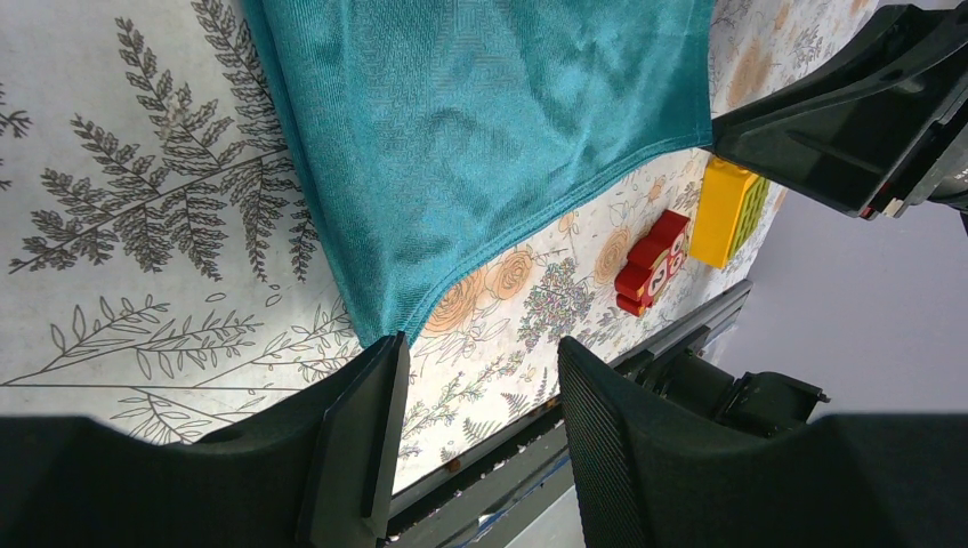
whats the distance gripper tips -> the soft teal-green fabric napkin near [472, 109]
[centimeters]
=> Approximately 7.8 centimeters.
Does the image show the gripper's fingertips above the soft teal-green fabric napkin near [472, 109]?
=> No.
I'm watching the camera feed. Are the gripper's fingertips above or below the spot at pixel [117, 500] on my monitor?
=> Above.
